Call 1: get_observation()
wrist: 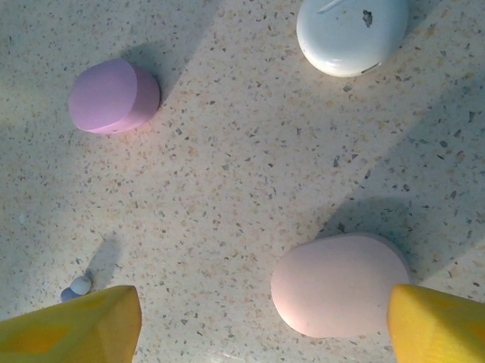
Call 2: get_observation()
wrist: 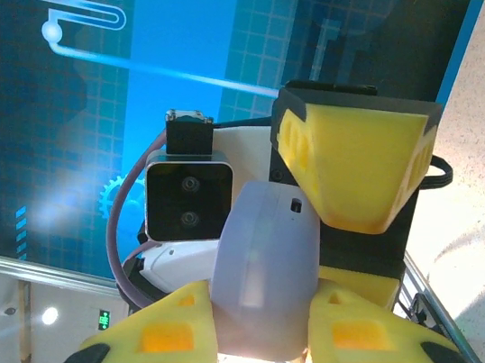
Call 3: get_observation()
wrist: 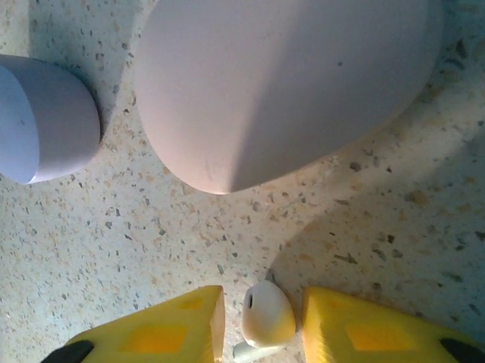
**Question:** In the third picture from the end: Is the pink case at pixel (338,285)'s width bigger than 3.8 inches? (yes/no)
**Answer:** no

